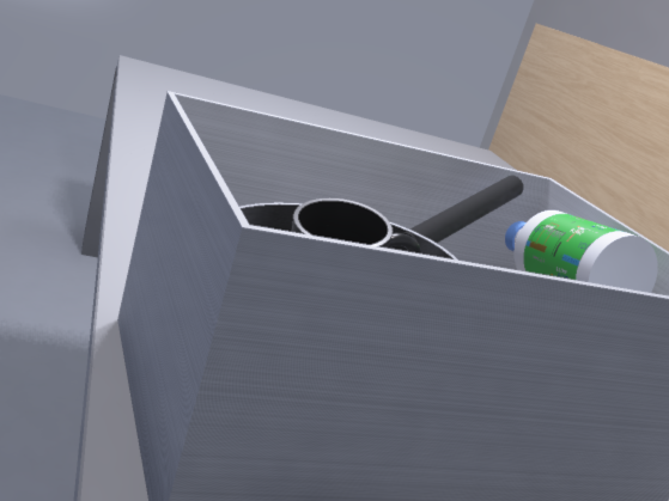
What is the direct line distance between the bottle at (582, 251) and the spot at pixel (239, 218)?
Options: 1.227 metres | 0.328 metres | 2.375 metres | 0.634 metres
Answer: 0.328 metres
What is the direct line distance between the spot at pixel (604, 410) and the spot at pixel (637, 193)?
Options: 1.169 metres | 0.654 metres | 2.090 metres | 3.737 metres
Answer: 1.169 metres
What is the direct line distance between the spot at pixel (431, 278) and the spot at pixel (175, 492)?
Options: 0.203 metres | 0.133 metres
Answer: 0.203 metres
